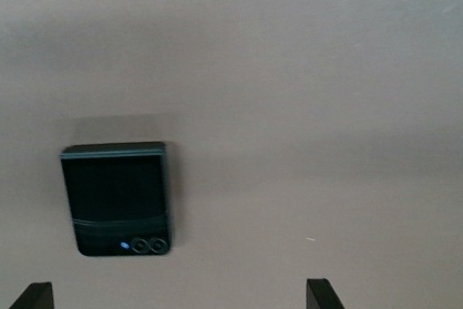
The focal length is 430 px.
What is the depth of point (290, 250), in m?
0.322
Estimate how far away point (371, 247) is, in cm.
31.8
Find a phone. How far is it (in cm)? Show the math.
Pixel: (119, 198)
Endpoints: (112, 142), (120, 255)
Span in pixels = sqrt((120 - 112)^2 + (255 - 142)^2) = 113 px
Physical span: about 8.4 cm
Distance = focal length * physical span / span in pixels = 430 * 8.4 / 113 = 32.0 cm
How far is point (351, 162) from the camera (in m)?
0.298
